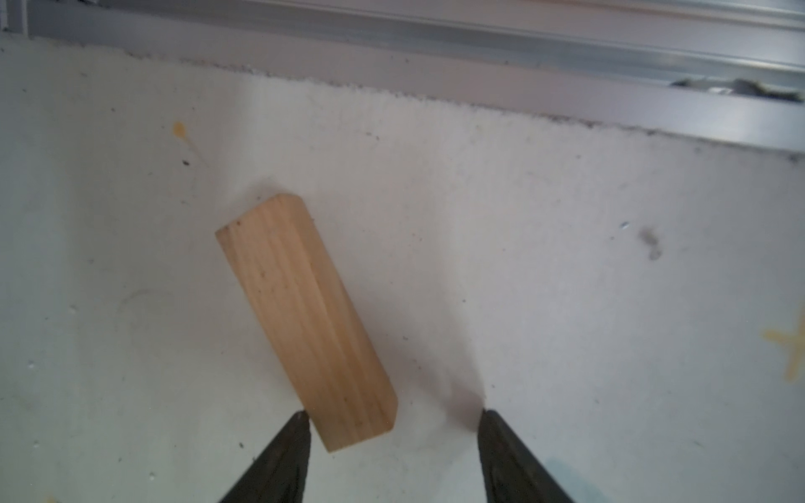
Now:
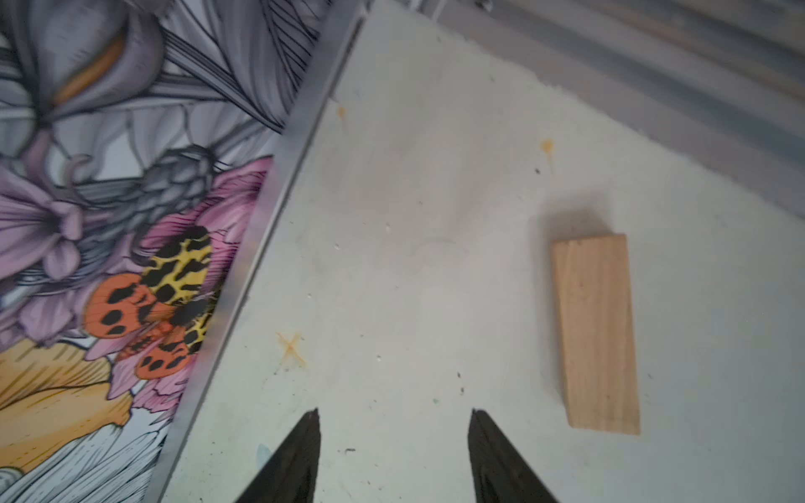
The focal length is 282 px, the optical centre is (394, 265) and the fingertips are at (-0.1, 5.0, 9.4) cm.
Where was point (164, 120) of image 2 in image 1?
out of view
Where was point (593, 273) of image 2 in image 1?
[268, 254]
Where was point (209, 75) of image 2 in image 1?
out of view
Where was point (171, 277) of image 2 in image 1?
out of view
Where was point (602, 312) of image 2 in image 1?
[300, 297]
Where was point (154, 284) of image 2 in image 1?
out of view
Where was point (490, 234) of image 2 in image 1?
[181, 261]
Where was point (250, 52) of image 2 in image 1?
out of view
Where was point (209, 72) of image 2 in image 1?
out of view
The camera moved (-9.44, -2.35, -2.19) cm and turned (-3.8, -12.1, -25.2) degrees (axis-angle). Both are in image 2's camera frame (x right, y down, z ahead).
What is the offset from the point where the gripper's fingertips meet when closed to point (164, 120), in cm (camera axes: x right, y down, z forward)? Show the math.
Match in image 1: out of view, so can't triangulate
Estimated depth ≈ 14.7 cm
Right of the camera ≈ -12.0 cm
Down from the camera ≈ -7.1 cm
Offset = (right, down, depth) - fingertips = (-12.0, -7.1, 14.7) - (-0.1, 5.0, 9.4) = (-11.9, -12.1, 5.3) cm
Is that point where the fingertips would close? no
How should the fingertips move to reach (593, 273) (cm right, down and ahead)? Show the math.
Match in image 1: (268, 254)
Lens distortion: small
Without the rotation = (268, 254) rotated by (3.8, 12.1, 25.2) degrees = (351, 200)
Disparity in x = 351 - 593 = -242 px
Pixels from centre = 351 - 394 = -43 px
Depth = (focal length · move right - pixels from centre · move ahead) / disparity = (282 · (-9.44) - (-43) · (-2.19)) / (-242) = (-2662.08 - 94.17) / (-242) = -2756.25 / (-242) = 11.4 cm
Right of the camera = (x - centre x) · depth / focal length = (593 - 394) · 11.4 / 282 = 8.0 cm
Down from the camera = (y - centre y) · depth / focal length = (273 - 265) · 11.4 / 282 = 0.3 cm
Offset = (right, down, depth) - fingertips = (8.0, 0.3, 11.4) - (-0.1, 5.0, 9.4) = (8.1, -4.7, 2.0) cm
Is that point where the fingertips would close? no
